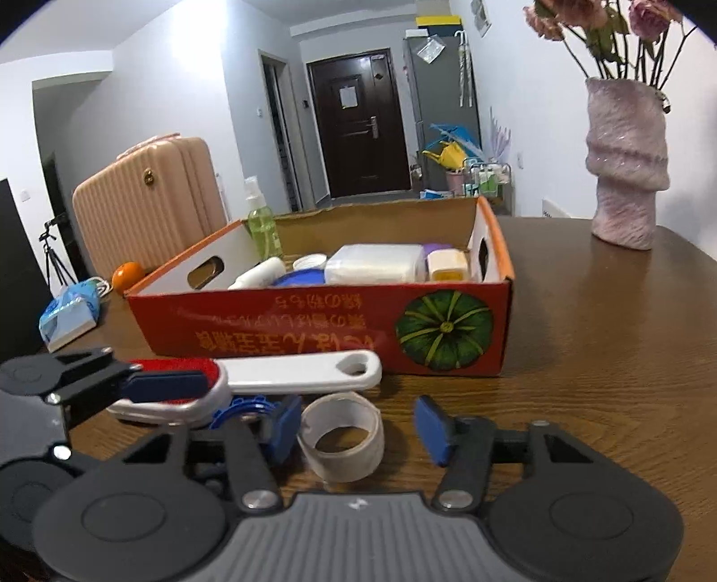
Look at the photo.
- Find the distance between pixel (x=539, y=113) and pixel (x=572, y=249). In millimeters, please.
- Roughly 1158 millimeters in a straight line.
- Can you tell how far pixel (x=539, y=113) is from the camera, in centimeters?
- 105.9 centimeters from the camera.
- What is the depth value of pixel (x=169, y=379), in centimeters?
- 16.1 centimeters, roughly.
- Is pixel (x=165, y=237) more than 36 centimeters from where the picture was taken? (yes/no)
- yes
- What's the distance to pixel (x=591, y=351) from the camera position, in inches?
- Looks like 8.2 inches.
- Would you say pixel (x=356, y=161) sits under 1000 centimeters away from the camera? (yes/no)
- yes
